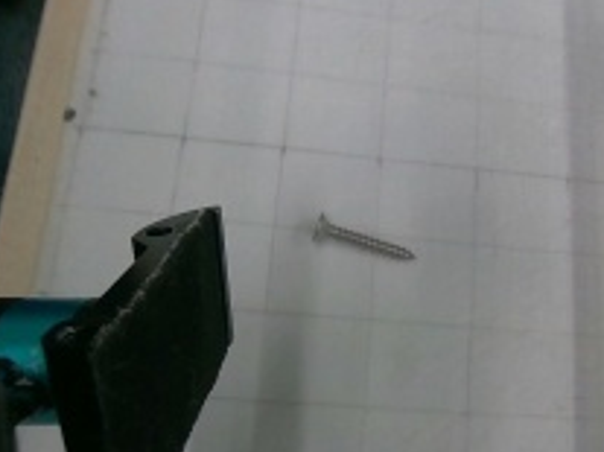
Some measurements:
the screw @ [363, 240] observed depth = 15 centimeters
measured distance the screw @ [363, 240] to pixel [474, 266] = 3 centimeters
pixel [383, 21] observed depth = 16 centimeters
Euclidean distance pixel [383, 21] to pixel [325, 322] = 8 centimeters
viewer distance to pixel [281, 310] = 14 centimeters
